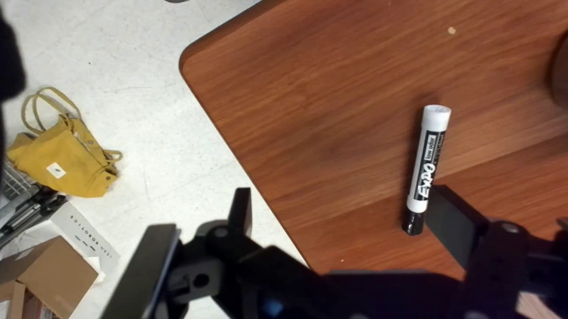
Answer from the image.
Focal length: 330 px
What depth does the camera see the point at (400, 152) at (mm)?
about 279mm

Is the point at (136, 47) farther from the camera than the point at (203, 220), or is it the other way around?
the point at (203, 220)

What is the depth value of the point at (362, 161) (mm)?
about 286mm

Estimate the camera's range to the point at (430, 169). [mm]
about 257mm

